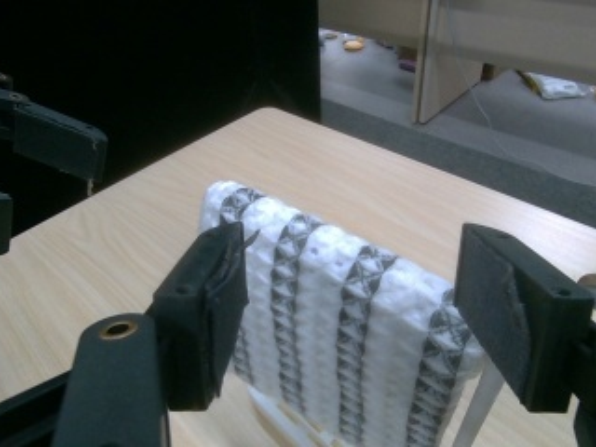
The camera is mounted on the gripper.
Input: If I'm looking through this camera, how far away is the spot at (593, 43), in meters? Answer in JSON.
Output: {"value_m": 1.197}
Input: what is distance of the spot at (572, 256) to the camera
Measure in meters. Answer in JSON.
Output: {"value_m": 0.388}
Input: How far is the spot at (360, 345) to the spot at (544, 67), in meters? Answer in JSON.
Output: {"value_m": 1.536}
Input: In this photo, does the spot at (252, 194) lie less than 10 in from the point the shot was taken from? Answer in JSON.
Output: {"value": true}
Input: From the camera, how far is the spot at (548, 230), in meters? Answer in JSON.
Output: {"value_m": 0.418}
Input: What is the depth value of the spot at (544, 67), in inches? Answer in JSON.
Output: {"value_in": 52.4}
